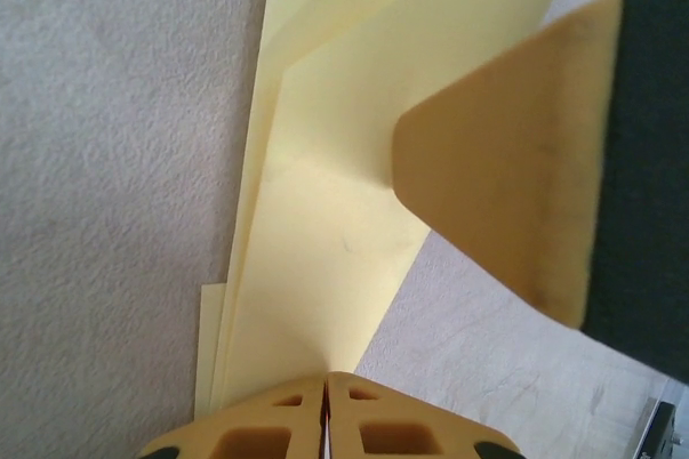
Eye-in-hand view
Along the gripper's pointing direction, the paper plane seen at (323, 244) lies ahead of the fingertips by 1.0 cm.
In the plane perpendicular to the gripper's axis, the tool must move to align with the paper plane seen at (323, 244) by 0.0 cm to the right and 3.0 cm up.
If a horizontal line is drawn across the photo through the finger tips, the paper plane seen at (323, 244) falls above it.
